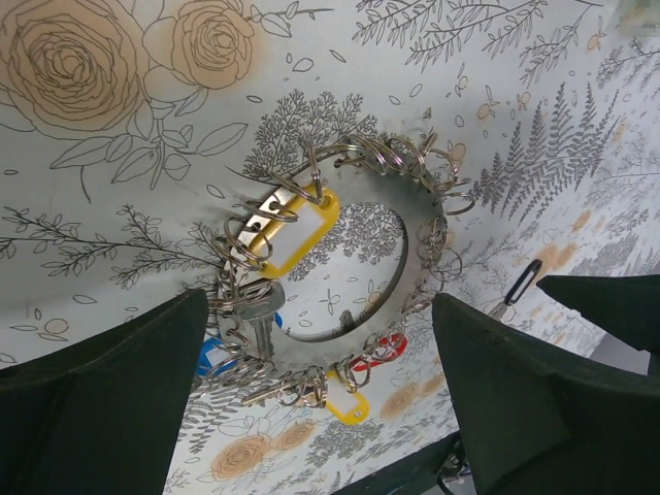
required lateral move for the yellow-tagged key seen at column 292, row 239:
left
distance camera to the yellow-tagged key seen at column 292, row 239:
178 millimetres
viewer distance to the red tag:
274 millimetres
